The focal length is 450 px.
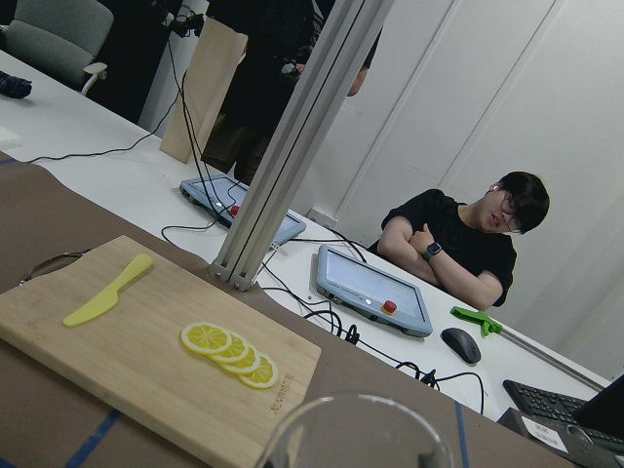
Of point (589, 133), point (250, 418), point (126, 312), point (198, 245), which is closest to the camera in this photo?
point (250, 418)

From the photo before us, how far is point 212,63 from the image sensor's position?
121.0cm

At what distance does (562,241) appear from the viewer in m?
2.447

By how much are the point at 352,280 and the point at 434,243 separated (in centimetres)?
51.3

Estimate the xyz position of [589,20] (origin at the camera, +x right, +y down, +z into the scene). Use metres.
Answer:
(1.307, -1.002, 2.121)

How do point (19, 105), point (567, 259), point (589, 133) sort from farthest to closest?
point (567, 259)
point (589, 133)
point (19, 105)

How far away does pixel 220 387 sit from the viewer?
48.5 cm

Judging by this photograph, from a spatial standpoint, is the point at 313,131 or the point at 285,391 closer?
the point at 285,391

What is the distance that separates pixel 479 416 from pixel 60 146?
1.037 meters

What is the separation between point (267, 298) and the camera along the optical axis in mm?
687

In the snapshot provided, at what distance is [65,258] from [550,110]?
2.361 metres

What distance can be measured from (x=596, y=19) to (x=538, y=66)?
31.3cm

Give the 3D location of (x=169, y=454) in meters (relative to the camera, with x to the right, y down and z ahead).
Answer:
(-0.132, 0.204, 0.412)

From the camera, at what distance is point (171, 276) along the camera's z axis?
0.611 meters

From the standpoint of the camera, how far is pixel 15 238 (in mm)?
564

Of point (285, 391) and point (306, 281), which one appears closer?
point (285, 391)

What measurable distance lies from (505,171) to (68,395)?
238.4 cm

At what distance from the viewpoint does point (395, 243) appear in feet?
4.989

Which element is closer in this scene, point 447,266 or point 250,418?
point 250,418

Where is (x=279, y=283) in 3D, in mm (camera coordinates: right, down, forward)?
(-73, 109, 970)

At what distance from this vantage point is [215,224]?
41.91 inches

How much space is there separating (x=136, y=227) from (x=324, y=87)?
36.7cm

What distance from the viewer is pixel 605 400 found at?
2.367 ft
